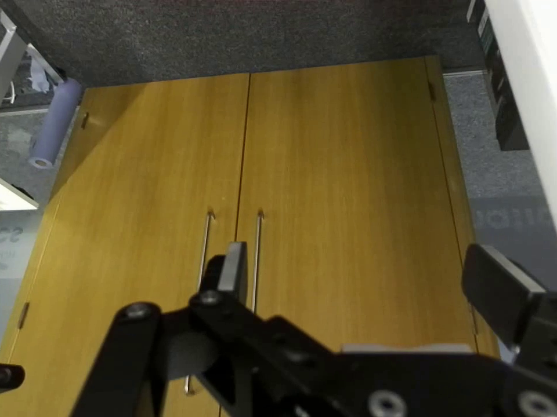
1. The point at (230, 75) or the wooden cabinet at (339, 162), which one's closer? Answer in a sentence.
Of the wooden cabinet at (339, 162) and the point at (230, 75), nearest the camera position is the wooden cabinet at (339, 162).
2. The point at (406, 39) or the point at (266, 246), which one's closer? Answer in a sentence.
Of the point at (266, 246) and the point at (406, 39), nearest the camera position is the point at (266, 246).
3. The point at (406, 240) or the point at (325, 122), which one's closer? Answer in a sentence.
Of the point at (325, 122) and the point at (406, 240), nearest the camera position is the point at (406, 240).
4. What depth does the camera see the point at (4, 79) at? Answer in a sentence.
Along the camera's viewing axis, the point at (4, 79) is 1.64 m out.
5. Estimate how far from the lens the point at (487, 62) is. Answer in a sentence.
The point at (487, 62) sits 1.50 m from the camera.
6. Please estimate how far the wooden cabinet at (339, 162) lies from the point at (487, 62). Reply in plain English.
Straight-line distance, the wooden cabinet at (339, 162) to the point at (487, 62): 0.66 m.
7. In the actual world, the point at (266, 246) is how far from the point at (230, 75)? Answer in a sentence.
The point at (230, 75) lies at a distance from the point at (266, 246) of about 0.99 m.
